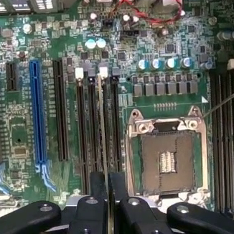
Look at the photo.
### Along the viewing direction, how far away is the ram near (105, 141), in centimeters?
approx. 26.2 cm

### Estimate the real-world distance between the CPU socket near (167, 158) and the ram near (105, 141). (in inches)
approx. 2.4 in

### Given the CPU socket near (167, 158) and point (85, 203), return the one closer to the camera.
point (85, 203)

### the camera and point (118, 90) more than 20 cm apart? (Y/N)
Y

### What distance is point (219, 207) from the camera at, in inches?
approx. 11.3 in

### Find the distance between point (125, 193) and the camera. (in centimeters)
approx. 12.8 cm

